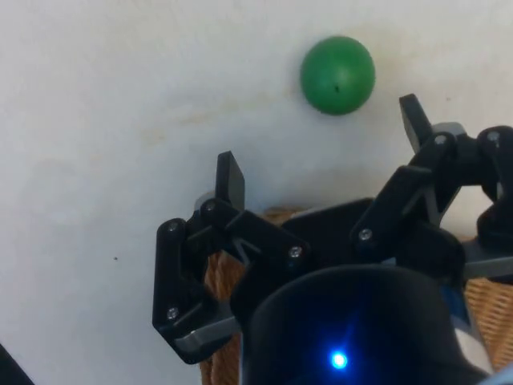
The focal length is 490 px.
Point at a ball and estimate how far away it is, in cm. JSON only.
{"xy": [337, 74], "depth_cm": 26.6}
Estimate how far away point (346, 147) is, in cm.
32.6
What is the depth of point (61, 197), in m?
0.380
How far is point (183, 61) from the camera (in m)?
0.312
